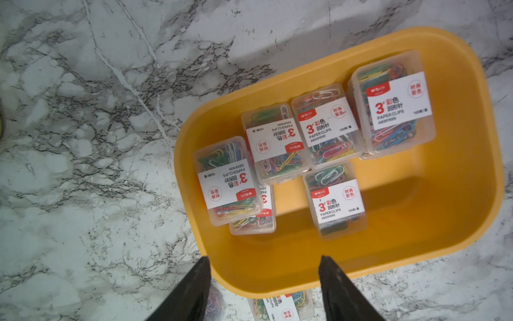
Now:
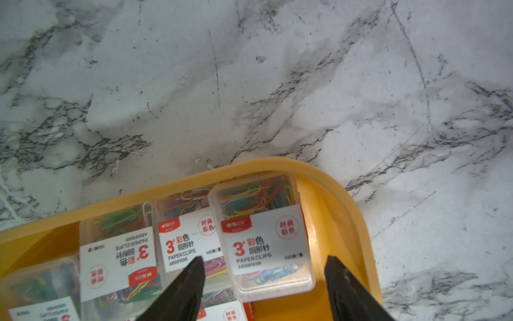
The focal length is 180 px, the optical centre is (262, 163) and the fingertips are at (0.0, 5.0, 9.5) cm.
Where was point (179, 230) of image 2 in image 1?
[315, 117]
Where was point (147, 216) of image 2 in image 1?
[283, 115]
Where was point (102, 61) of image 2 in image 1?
[244, 11]
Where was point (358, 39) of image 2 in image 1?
out of view
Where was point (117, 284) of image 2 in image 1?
[278, 151]
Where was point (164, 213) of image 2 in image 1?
[299, 111]
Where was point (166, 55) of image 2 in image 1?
[292, 3]
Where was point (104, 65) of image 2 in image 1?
[245, 14]
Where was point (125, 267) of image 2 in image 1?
[281, 141]
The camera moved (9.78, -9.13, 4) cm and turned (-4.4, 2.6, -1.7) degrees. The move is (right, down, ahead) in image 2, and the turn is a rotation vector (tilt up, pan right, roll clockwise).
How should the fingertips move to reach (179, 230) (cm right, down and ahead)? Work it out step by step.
Same point in image 1: (315, 117)
Lens distortion: small
Corrected for the turn = (315, 117) rotated by (4.4, -2.6, 1.7) degrees = (309, 104)
Shift in x = 309 − 179 = 130 px
Pixels from centre = 309 − 262 = 47 px
Depth = (focal length × move right − pixels from centre × move ahead) / shift = (180 × 9.78 − 47 × 4) / 130 = (1760.4 − 188) / 130 = 1572.4 / 130 = 12.1 cm
Right of the camera ≈ -5.6 cm
Down from the camera ≈ 4.2 cm
Offset = (right, down, depth) − fingertips = (-5.6, 4.2, 12.1) − (0.0, 5.0, 9.5) = (-5.6, -0.8, 2.6) cm
Between the fingers? no
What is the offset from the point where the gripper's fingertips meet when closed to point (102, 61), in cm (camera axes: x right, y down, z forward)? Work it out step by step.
Same point in image 1: (244, 11)
Lens distortion: small
Corrected for the turn = (244, 11) rotated by (4.4, -2.6, 1.7) degrees = (239, -16)
Shift in x = 239 − 102 = 137 px
Pixels from centre = 239 − 262 = -23 px
Depth = (focal length × move right − pixels from centre × move ahead) / shift = (180 × 9.78 − (-23) × 4) / 137 = (1760.4 − (-92)) / 137 = 1852.4 / 137 = 13.5 cm
Right of the camera ≈ -12.0 cm
Down from the camera ≈ -7.2 cm
Offset = (right, down, depth) − fingertips = (-12.0, -7.2, 13.5) − (0.0, 5.0, 9.5) = (-12.0, -12.2, 4.0) cm
Between the fingers? no
